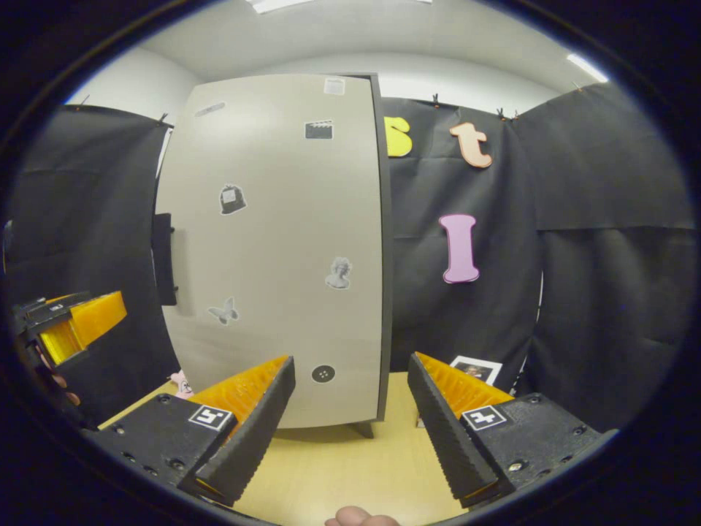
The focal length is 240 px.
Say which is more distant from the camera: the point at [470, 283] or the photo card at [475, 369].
the point at [470, 283]
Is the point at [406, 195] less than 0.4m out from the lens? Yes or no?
no
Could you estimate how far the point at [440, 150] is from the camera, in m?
roughly 0.905m
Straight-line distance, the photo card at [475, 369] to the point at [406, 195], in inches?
roughly 30.8in
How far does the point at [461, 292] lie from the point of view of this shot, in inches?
roughly 34.6in
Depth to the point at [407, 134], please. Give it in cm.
roughly 92.4cm
